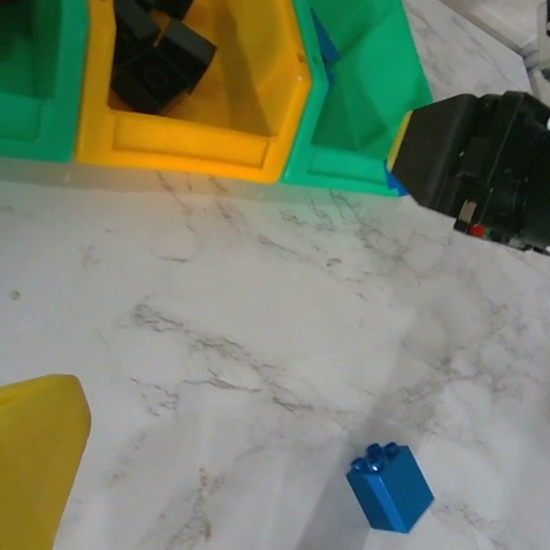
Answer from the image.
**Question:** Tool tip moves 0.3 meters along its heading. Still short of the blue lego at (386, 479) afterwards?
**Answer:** No.

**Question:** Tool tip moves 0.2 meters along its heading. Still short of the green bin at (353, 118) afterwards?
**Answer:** Yes.

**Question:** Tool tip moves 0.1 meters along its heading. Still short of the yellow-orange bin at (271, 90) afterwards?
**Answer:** Yes.

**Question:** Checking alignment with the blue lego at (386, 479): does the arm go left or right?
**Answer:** From what I can see, right.

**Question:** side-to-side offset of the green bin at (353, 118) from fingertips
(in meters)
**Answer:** It's 0.019 meters to the right.

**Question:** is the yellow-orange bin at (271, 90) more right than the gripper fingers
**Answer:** No.

